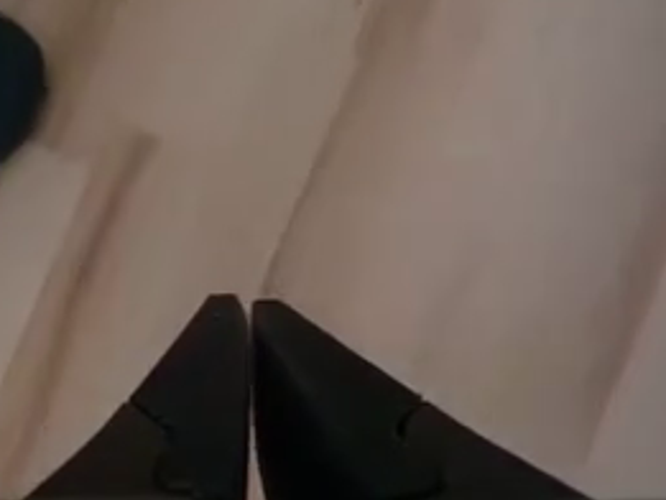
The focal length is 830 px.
The range from the camera to pixel 310,207 is 357 mm.
In camera coordinates, pixel 246,353 has a depth of 88 mm.
Straight-line distance, pixel 475,192 to pixel 223,233: 106 mm.
